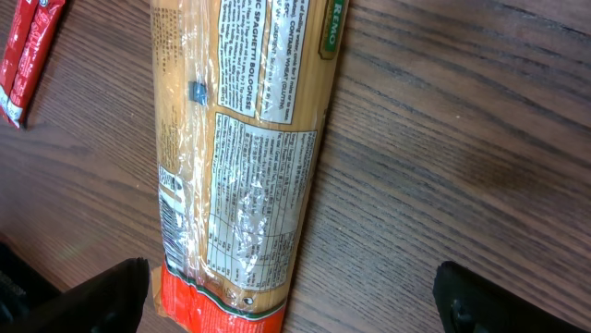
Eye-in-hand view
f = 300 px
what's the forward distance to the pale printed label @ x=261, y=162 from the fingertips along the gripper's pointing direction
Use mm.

35 mm

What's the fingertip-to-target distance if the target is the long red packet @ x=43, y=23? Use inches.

8.3 in

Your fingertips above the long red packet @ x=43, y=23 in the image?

Nope

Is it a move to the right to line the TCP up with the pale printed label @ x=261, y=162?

Nope

